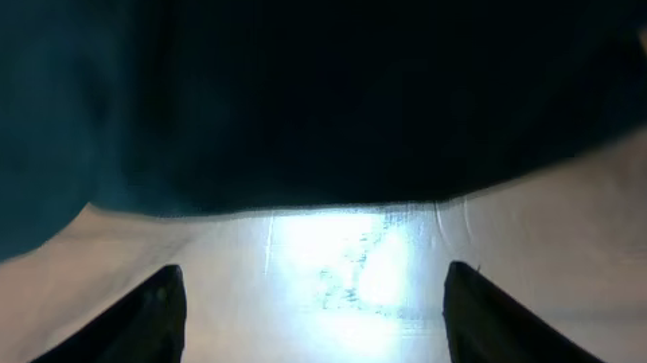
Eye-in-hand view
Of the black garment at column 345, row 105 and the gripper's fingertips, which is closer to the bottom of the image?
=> the gripper's fingertips
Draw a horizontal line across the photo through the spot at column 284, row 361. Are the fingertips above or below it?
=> above
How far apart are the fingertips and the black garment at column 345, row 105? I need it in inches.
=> 2.1 in
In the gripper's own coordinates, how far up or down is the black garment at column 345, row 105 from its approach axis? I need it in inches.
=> up by 1.2 in
